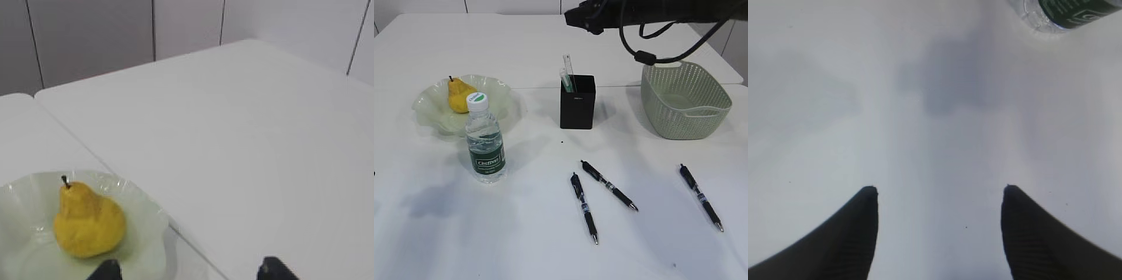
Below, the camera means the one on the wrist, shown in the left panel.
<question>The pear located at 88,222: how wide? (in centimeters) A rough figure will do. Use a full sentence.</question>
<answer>The pear located at 88,222 is roughly 7 centimeters across.</answer>
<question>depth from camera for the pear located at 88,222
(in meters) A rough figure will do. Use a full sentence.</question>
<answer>Measured from the camera, the pear located at 88,222 is 0.42 meters away.</answer>
